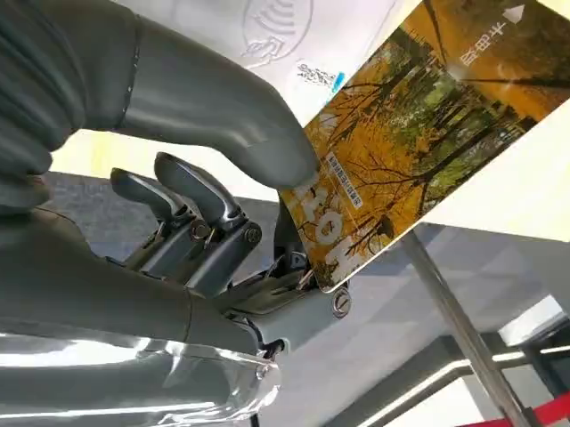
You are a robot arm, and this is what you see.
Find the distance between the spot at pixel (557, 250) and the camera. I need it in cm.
85.1 centimeters
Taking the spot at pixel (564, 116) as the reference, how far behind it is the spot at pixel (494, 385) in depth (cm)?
78.2 centimeters
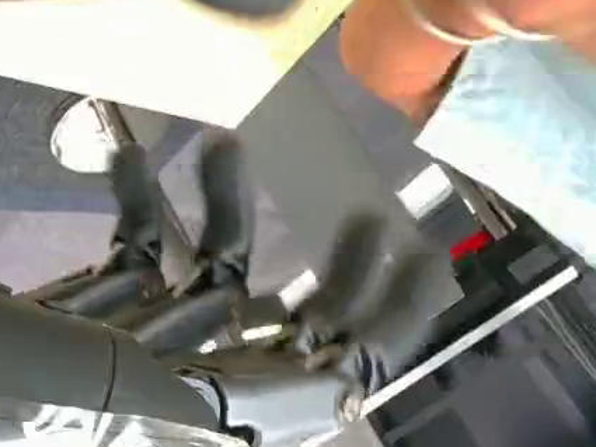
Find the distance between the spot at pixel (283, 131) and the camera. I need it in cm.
115.6 centimeters
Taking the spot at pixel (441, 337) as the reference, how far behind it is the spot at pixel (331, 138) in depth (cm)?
18.1 centimeters
